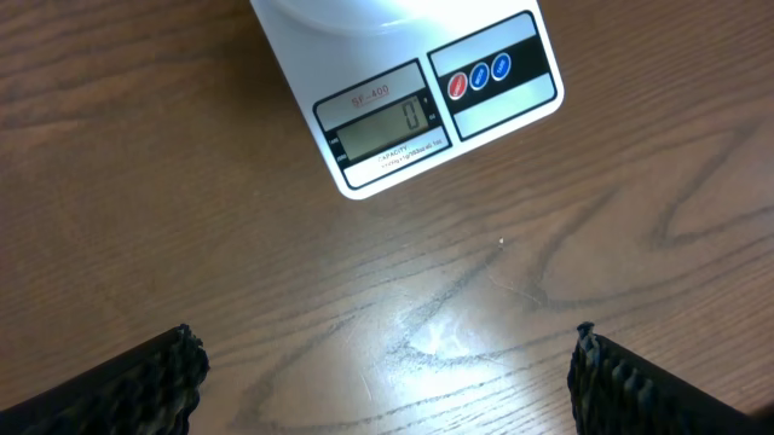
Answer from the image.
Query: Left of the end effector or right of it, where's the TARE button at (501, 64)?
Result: Horizontally, the TARE button at (501, 64) is offset from the gripper to the right.
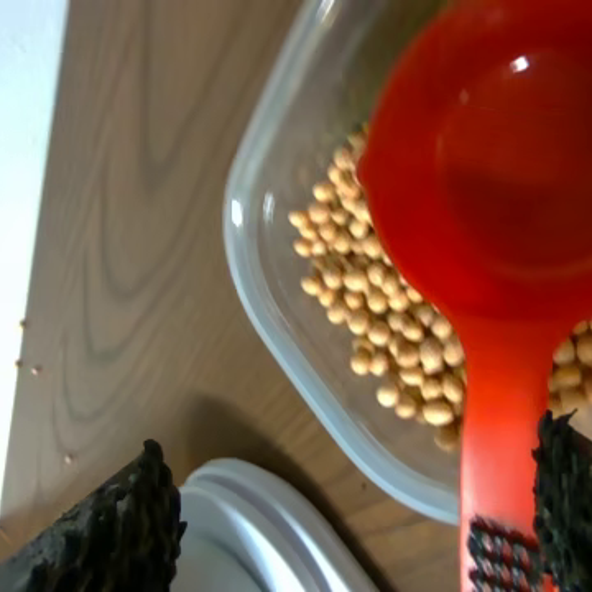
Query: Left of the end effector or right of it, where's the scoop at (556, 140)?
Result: Horizontally, the scoop at (556, 140) is offset from the gripper to the right.
